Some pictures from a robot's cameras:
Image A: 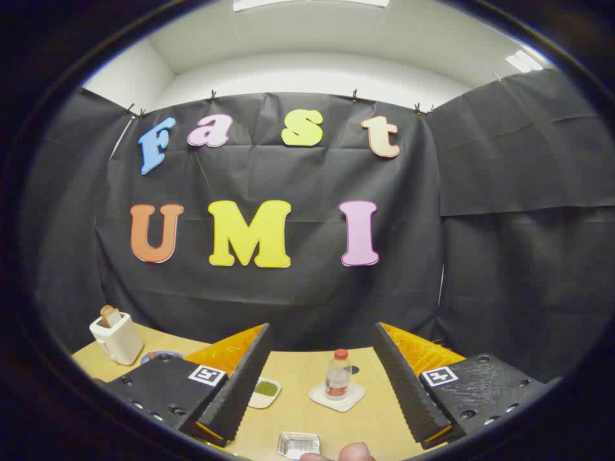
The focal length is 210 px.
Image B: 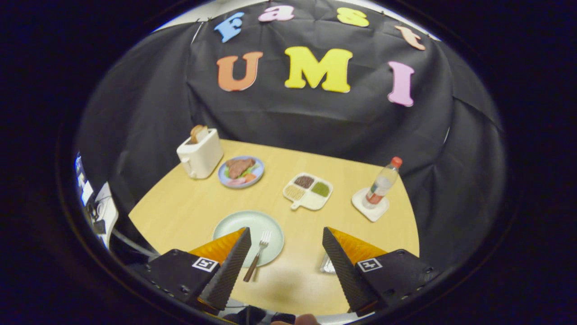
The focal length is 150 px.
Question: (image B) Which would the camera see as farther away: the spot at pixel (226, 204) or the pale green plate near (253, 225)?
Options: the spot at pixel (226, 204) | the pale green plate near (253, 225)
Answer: the spot at pixel (226, 204)

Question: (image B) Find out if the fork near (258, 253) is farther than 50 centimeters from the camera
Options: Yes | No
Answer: No

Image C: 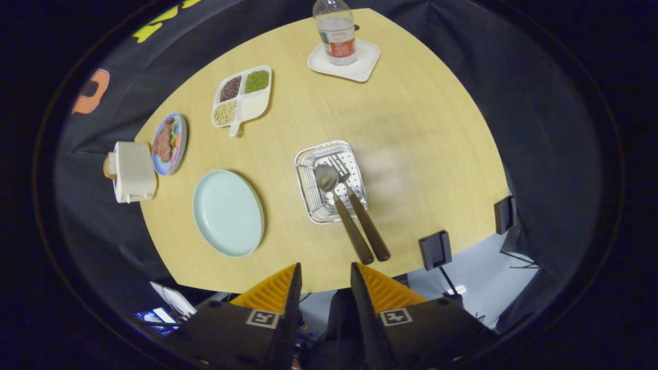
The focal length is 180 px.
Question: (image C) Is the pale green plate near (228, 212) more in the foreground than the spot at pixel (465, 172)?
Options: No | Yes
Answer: No

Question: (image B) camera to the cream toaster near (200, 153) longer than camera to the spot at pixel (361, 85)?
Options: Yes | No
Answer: No

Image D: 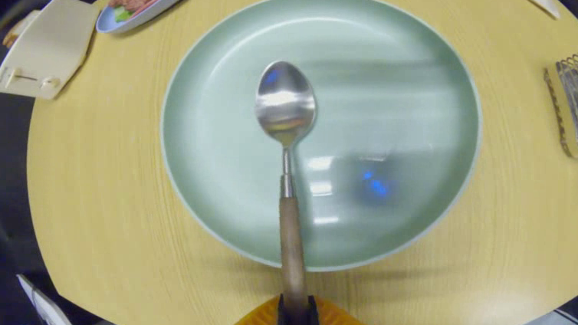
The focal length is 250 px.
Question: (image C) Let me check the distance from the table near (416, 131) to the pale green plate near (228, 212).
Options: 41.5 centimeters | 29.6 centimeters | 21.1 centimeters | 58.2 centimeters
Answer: 41.5 centimeters

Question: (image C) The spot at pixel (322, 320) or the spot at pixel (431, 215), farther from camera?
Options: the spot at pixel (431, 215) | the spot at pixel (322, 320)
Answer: the spot at pixel (322, 320)

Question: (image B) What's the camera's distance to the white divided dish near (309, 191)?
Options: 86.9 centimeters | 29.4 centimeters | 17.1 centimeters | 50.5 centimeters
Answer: 50.5 centimeters

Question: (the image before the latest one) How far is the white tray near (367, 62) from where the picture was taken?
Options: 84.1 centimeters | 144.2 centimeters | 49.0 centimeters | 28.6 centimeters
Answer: 28.6 centimeters

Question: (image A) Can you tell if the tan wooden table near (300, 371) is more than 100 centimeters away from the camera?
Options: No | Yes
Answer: No

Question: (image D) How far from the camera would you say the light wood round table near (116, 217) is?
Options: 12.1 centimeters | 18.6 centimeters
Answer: 18.6 centimeters

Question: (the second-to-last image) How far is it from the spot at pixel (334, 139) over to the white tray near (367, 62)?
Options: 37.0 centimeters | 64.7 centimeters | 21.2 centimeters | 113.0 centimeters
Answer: 21.2 centimeters

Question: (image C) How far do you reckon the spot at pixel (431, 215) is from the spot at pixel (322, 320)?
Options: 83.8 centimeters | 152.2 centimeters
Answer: 152.2 centimeters

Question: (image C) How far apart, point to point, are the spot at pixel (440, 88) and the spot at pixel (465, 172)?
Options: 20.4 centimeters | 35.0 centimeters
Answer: 20.4 centimeters

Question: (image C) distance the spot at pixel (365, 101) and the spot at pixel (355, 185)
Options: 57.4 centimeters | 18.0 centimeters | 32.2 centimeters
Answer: 18.0 centimeters

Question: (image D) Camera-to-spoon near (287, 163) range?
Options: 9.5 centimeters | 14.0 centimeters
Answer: 14.0 centimeters

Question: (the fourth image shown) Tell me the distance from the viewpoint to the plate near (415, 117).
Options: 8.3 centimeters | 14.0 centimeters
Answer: 14.0 centimeters

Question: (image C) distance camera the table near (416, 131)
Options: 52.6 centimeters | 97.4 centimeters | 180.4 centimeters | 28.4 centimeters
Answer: 28.4 centimeters

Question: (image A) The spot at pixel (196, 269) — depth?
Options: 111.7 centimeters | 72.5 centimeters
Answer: 72.5 centimeters

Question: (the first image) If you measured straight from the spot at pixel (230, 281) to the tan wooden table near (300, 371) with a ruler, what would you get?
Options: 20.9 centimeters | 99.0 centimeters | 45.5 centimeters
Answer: 45.5 centimeters

